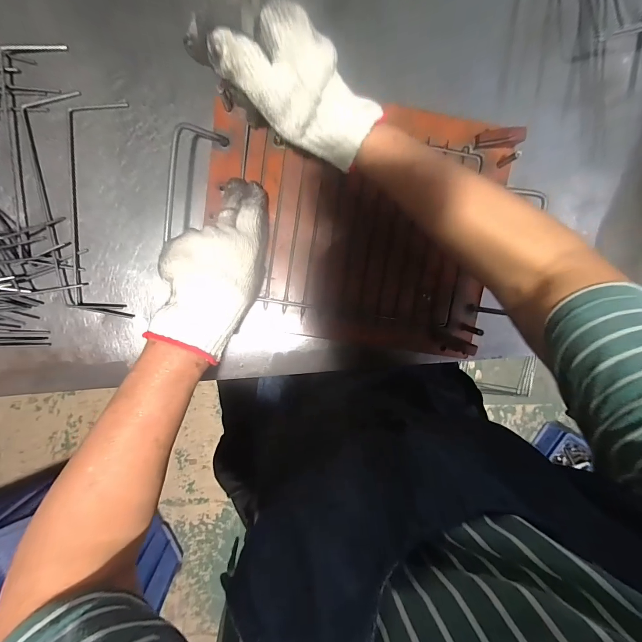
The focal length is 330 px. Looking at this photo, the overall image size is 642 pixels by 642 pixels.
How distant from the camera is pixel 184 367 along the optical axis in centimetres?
26.3

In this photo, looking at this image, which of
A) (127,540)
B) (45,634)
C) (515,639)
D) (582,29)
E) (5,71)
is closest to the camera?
(515,639)

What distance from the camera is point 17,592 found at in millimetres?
199

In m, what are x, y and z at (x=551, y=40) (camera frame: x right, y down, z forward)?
(0.245, -0.298, 0.349)

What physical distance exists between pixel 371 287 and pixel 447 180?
13.2 centimetres

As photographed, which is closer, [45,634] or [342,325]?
[45,634]

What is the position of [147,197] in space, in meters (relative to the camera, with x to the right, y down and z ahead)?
(-0.180, -0.128, 0.339)

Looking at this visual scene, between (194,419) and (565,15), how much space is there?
1229mm

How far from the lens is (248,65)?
0.211 m

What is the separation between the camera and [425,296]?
0.360 m

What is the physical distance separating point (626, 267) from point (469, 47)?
1.003 feet

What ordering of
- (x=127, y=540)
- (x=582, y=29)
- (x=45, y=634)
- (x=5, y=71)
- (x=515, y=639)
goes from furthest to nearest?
(x=582, y=29) → (x=5, y=71) → (x=127, y=540) → (x=45, y=634) → (x=515, y=639)

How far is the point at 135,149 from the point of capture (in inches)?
13.01

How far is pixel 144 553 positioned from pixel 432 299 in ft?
3.667

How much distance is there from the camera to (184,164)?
335 millimetres

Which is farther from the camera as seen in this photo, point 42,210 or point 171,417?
point 42,210

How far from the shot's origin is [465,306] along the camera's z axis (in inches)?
14.43

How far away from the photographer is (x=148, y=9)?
31.7cm

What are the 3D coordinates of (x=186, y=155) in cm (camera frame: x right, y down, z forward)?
(-13.6, -16.8, 33.3)

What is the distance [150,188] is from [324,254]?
0.628ft

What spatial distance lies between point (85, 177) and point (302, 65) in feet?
0.839

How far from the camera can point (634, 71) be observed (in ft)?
1.175

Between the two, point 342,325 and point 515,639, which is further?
point 342,325
